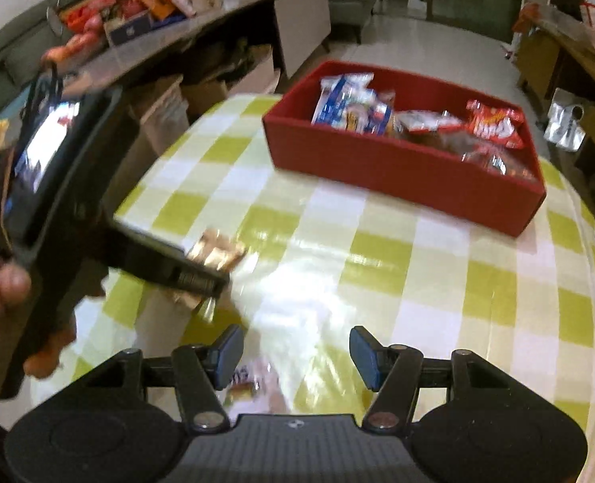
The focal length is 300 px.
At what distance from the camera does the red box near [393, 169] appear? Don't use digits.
twenty-seven centimetres
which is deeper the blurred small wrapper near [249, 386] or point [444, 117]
point [444, 117]
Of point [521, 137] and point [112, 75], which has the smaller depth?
point [521, 137]
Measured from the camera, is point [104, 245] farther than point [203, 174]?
no
